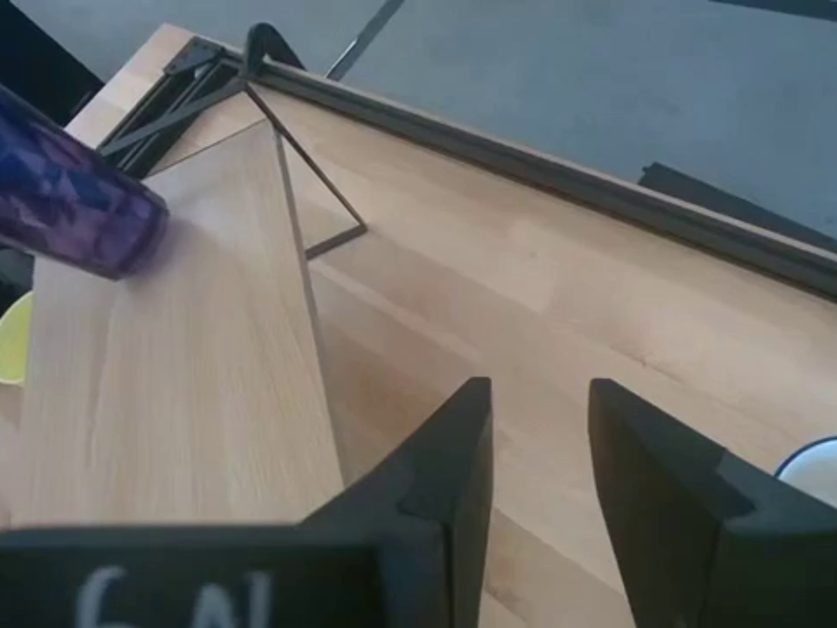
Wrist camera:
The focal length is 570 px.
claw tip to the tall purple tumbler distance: 332 mm
